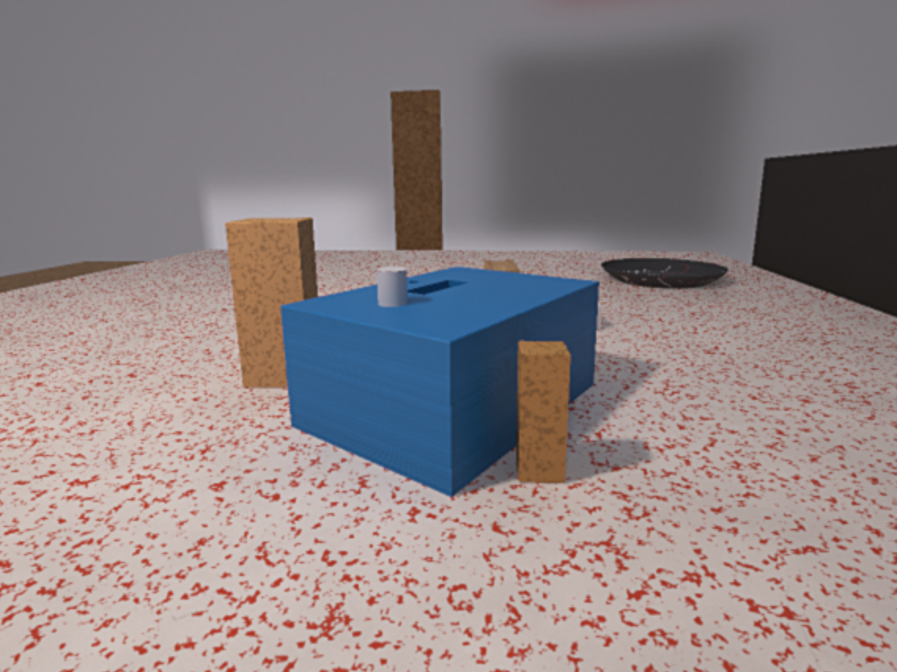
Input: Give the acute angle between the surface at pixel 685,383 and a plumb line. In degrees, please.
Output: 90
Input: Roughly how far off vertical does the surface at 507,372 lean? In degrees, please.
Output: 0
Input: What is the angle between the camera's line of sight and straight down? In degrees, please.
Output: 73
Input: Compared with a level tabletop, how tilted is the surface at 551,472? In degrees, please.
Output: 90
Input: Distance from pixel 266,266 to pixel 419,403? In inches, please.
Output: 7
